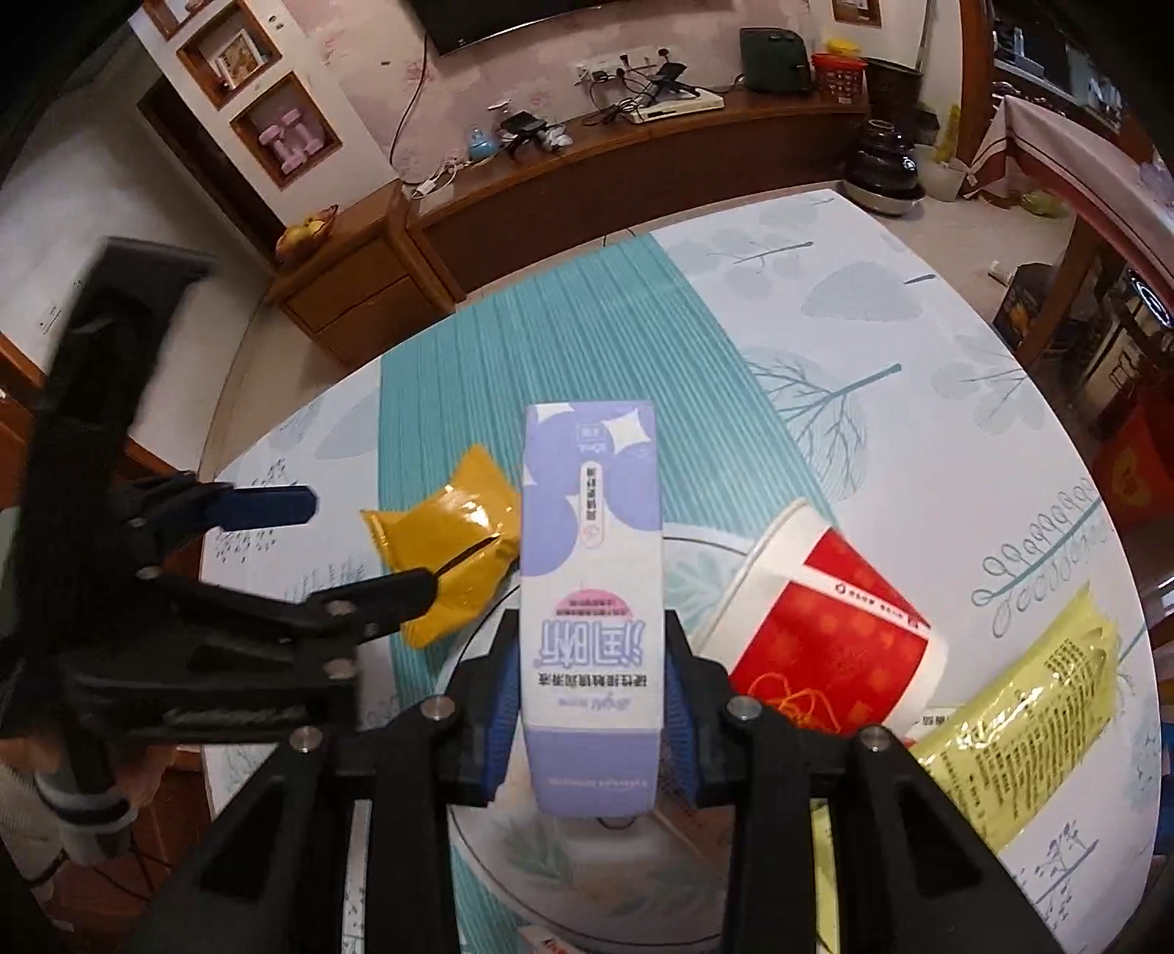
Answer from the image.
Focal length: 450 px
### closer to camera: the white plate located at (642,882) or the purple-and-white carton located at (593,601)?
The purple-and-white carton.

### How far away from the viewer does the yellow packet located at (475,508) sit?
20.8 centimetres.

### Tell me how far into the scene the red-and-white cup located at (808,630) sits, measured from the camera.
11.6 centimetres.

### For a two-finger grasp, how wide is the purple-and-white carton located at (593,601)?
3.2 centimetres.

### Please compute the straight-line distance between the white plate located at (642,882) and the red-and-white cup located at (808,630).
12.8 centimetres.

